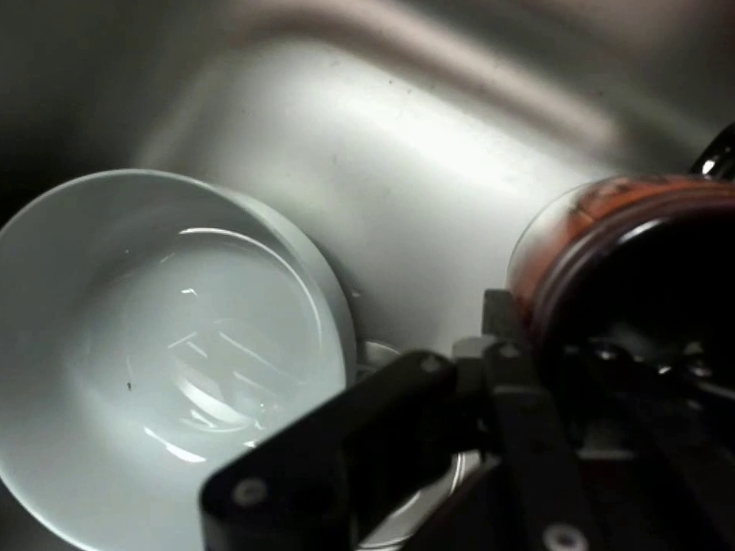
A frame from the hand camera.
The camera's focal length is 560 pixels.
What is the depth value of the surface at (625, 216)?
140mm
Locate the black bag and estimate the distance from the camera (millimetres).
I'd need a view that shows the black bag, and this one doesn't.
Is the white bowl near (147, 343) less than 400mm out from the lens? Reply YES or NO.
YES
